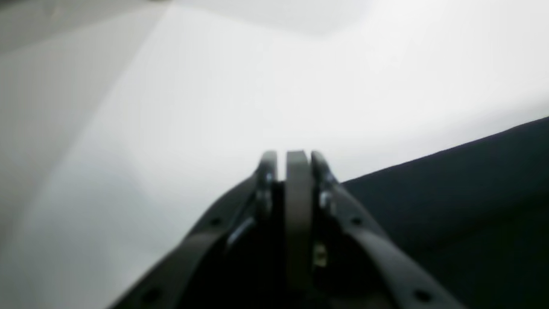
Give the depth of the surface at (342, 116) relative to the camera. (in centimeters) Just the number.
24
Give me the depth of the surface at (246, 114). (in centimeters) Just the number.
26
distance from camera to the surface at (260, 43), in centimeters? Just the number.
28
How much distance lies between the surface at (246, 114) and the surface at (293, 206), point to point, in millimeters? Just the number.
173
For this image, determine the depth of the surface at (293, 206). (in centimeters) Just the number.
10
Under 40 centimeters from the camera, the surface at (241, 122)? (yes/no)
yes
